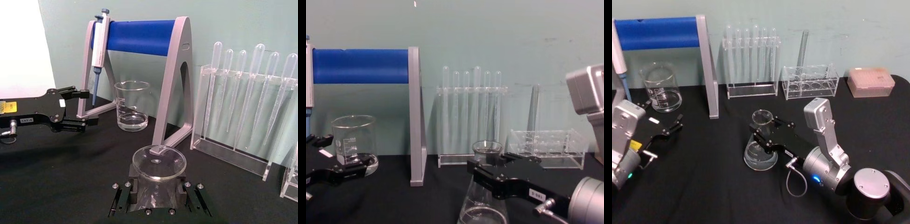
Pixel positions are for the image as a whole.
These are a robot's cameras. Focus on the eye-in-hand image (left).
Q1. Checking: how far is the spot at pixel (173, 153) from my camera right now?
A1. roughly 16.2cm

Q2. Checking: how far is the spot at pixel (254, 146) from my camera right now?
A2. roughly 39.6cm

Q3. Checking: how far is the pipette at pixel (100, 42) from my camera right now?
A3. roughly 43.9cm

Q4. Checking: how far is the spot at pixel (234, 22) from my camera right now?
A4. roughly 35.2cm

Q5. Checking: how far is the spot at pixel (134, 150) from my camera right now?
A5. roughly 41.1cm

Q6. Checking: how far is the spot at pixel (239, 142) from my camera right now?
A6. roughly 41.4cm

